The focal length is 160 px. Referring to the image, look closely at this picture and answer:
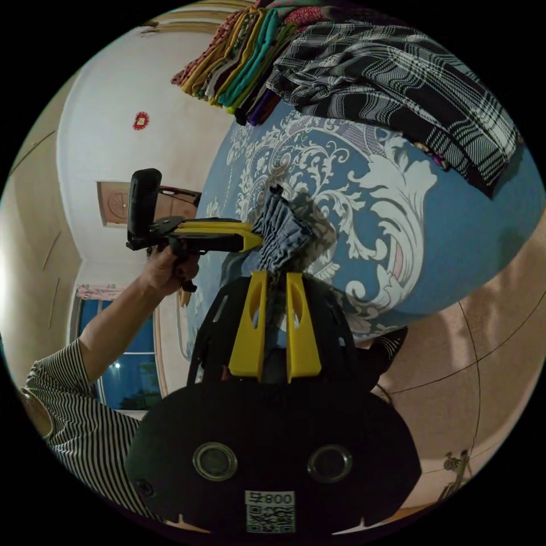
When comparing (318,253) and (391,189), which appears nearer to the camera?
(391,189)

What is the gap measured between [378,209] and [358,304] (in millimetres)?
107

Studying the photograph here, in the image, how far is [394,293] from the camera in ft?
0.442

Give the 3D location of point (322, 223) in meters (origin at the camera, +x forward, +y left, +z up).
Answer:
(0.199, -0.064, 0.073)

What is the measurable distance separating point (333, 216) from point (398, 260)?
97 mm

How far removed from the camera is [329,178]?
18.8 cm

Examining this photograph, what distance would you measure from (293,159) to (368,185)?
17.5 cm

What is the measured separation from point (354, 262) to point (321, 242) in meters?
0.054

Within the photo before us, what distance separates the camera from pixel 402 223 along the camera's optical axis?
0.119 metres

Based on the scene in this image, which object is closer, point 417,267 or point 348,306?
point 417,267

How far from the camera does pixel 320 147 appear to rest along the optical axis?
0.196 m

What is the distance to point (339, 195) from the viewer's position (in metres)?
0.176

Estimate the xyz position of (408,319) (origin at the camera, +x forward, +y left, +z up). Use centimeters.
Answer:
(13.8, -15.1, -4.7)

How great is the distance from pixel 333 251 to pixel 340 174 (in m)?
0.105

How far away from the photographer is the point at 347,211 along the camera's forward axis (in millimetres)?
168

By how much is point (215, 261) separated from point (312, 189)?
0.476 m

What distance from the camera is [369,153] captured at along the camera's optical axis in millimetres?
134

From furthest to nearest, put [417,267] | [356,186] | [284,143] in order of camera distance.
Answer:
[284,143] → [356,186] → [417,267]

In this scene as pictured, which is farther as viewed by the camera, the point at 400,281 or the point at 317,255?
the point at 317,255

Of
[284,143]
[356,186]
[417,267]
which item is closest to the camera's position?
[417,267]

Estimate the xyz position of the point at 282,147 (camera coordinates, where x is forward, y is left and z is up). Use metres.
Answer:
(0.276, -0.018, 0.283)

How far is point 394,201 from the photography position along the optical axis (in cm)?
12.2

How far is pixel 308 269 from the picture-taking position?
21.7cm
